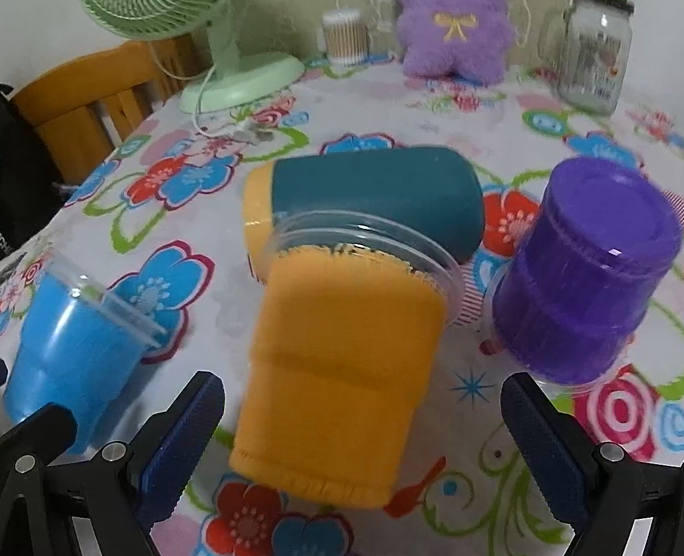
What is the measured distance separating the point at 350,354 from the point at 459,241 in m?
0.092

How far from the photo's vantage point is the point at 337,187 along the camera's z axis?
0.496ft

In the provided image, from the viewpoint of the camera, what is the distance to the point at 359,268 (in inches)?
3.99

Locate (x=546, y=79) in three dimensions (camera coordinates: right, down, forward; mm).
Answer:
(261, -259, 354)

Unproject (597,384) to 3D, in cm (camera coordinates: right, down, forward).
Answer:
(11.6, 4.9, 12.7)

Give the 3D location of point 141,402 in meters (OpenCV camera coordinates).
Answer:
(-0.102, 0.063, 0.153)

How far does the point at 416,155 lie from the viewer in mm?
158

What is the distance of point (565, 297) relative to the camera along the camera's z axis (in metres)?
0.102

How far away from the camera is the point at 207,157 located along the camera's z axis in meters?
0.294

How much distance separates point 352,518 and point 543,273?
0.113 metres

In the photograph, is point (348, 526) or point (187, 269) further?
point (187, 269)

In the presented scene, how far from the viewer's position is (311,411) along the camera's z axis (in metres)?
0.090

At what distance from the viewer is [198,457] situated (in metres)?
0.092

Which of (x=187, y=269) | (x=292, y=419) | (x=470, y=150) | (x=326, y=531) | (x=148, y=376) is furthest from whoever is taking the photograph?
(x=470, y=150)

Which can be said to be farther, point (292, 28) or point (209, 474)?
point (292, 28)

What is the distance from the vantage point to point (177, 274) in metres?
0.205

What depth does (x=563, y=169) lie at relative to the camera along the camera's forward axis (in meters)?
0.100

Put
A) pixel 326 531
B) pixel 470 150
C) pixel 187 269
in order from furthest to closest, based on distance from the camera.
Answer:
pixel 470 150 > pixel 187 269 > pixel 326 531

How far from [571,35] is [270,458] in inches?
16.65

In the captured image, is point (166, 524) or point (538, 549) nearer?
point (538, 549)

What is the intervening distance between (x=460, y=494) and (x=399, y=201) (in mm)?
123

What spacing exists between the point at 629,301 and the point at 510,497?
0.084 m

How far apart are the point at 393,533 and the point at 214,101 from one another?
1.420 ft
